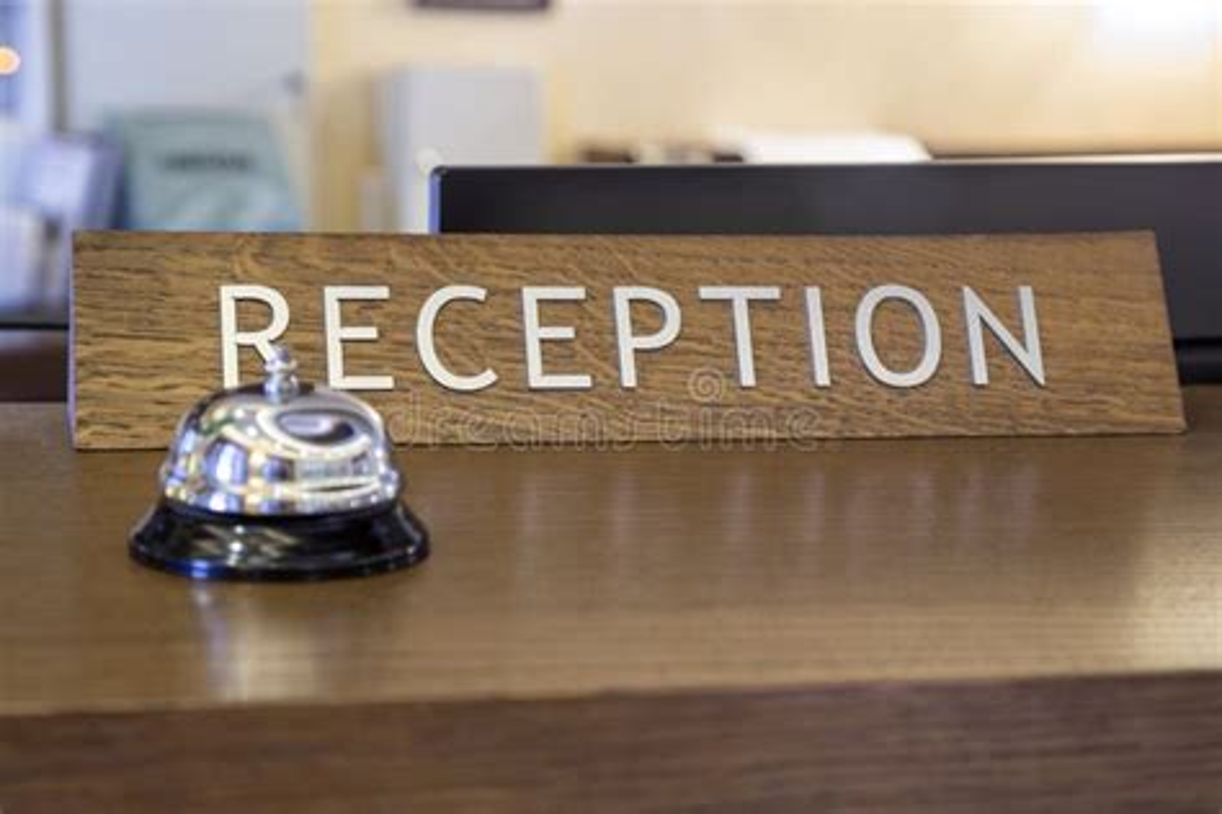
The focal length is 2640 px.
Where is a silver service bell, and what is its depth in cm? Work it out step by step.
Position in the image: (279, 488)
Endpoints: (161, 493), (400, 482)
Size in pixels = sqrt((400 - 161)**2 + (493 - 482)**2) = 239 px
Real size ~ 6.9 cm
Depth = focal length * real size / size in pixels = 2640 * 6.9 / 239 = 76.2 cm
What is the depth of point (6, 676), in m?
0.678
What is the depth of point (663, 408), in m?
0.980
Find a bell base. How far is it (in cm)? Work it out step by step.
Position in the image: (277, 544)
Endpoints: (130, 547), (426, 544)
Size in pixels = sqrt((426 - 130)**2 + (547 - 544)**2) = 296 px
Real size ~ 8.6 cm
Depth = focal length * real size / size in pixels = 2640 * 8.6 / 296 = 76.7 cm
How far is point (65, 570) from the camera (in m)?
0.771
